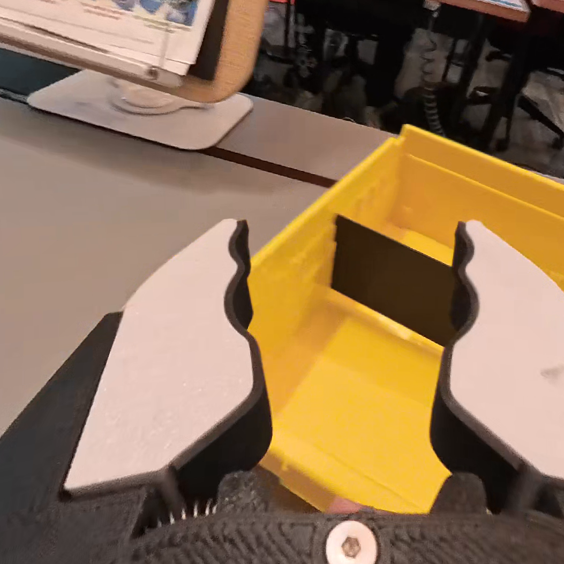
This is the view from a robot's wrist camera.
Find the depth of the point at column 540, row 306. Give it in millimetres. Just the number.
84
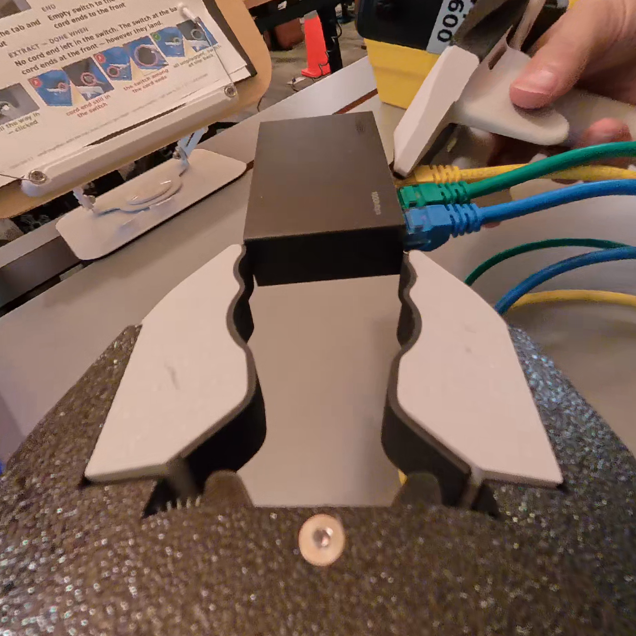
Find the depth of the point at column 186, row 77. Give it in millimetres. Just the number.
347
